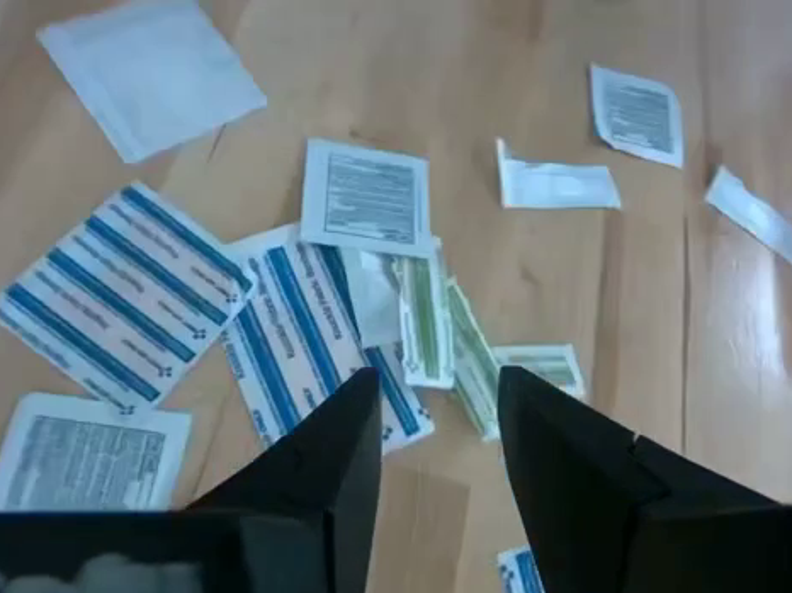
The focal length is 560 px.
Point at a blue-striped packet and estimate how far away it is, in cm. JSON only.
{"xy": [124, 303], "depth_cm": 18.0}
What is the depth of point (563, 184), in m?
0.25
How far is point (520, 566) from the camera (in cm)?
18.9
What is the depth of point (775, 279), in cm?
27.0
